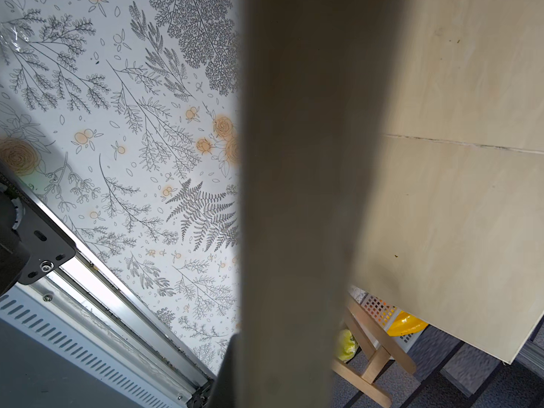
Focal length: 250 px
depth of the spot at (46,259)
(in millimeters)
It's roughly 294 mm from the lens.
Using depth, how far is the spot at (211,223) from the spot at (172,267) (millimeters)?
~92 mm
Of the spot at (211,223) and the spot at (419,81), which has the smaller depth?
The spot at (419,81) sits closer.
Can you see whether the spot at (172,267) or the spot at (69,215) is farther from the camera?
The spot at (172,267) sits farther back.
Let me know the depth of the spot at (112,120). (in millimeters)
Its depth is about 288 mm.
